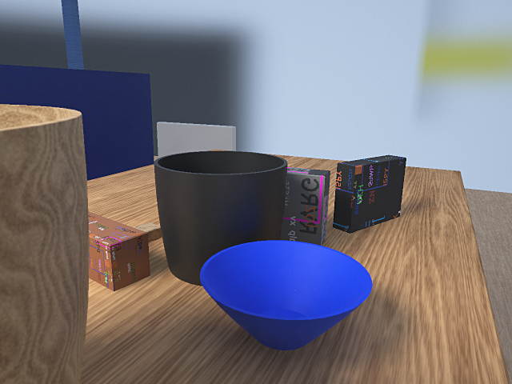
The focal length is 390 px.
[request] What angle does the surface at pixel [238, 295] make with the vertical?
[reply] 39°
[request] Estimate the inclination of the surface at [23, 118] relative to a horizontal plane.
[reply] 89°
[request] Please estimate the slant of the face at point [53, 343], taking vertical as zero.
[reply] 6°
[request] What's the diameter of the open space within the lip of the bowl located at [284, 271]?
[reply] 9.1 cm
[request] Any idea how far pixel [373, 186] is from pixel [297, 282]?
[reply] 18.2 cm
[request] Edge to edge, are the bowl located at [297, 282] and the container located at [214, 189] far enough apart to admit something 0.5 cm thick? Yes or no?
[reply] Yes
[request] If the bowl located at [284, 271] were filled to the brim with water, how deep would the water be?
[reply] 3.5 cm
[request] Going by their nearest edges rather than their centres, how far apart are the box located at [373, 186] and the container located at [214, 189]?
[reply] 8.7 cm
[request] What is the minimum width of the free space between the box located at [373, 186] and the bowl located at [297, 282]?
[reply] 13.3 cm
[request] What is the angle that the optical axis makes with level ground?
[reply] 15°
